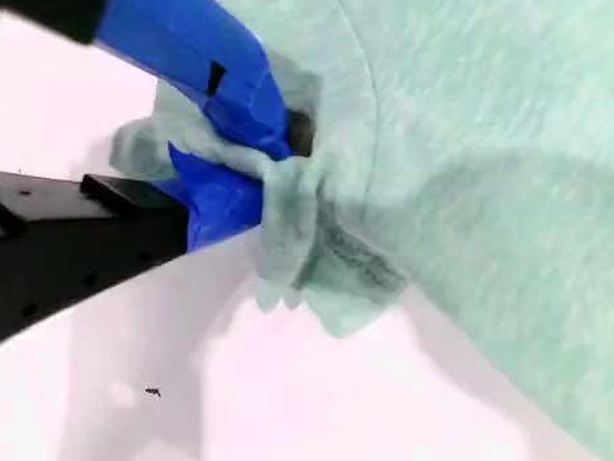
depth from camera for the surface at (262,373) Maybe 14.4 cm.
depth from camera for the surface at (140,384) Maybe 17.6 cm.
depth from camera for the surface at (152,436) Maybe 17.4 cm.
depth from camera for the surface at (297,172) Maybe 11.6 cm.
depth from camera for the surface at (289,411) Maybe 14.0 cm.
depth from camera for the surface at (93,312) Maybe 18.6 cm.
